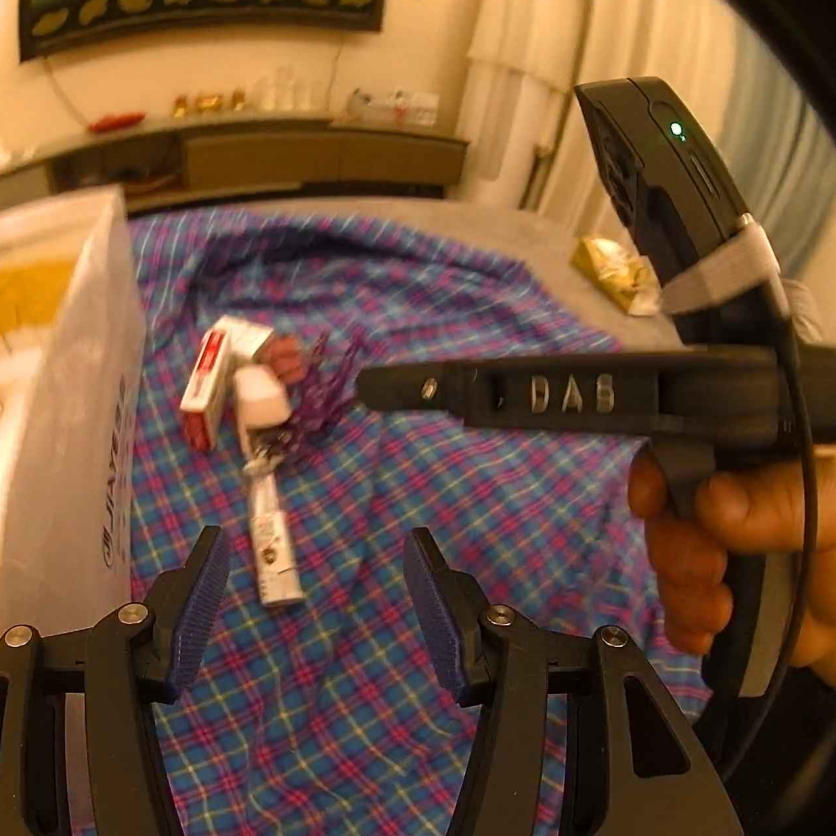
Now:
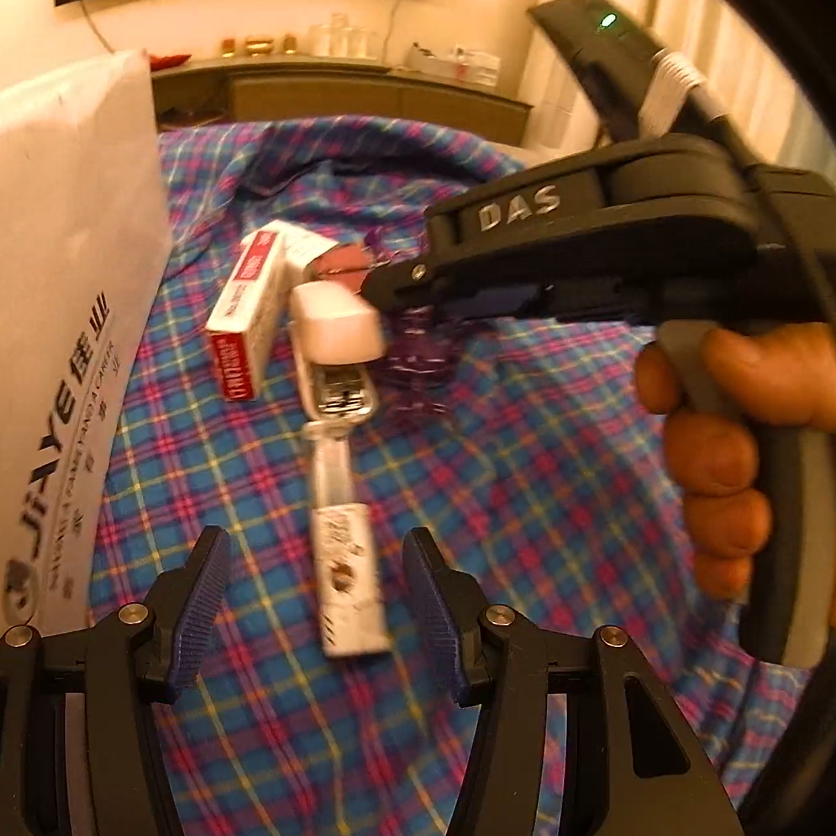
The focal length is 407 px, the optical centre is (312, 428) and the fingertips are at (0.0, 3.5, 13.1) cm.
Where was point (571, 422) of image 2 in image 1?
[441, 449]
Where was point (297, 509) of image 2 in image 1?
[242, 518]
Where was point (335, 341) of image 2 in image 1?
[262, 412]
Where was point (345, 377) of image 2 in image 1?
[270, 432]
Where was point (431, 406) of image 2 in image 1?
[330, 446]
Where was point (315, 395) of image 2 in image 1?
[251, 445]
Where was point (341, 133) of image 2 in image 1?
[268, 233]
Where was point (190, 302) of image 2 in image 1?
[162, 382]
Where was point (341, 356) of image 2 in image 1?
[267, 421]
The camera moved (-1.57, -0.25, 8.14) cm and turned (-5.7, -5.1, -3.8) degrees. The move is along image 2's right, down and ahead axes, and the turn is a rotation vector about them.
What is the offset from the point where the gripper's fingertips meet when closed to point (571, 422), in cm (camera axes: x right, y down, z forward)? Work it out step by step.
Match in image 1: (441, 449)
Lens distortion: too large to triangulate
Depth ≈ 16.1 cm
Right of the camera ≈ 12.0 cm
Down from the camera ≈ -0.3 cm
Offset = (right, down, depth) - fingertips = (12.0, -0.3, 16.1) - (0.0, 3.5, 13.1) = (12.0, -3.8, 3.0) cm
Between the fingers? no
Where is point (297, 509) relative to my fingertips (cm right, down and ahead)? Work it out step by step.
Match in image 1: (242, 518)
Lens distortion: too large to triangulate
Depth ≈ 13.8 cm
Right of the camera = (x - centre x) * depth / focal length = (297 - 312) * 13.8 / 407 = -0.5 cm
Down from the camera = (y - centre y) * depth / focal length = (509 - 428) * 13.8 / 407 = 2.7 cm
Offset = (right, down, depth) - fingertips = (-0.5, 2.7, 13.8) - (0.0, 3.5, 13.1) = (-0.5, -0.8, 0.7) cm
Between the fingers? maybe
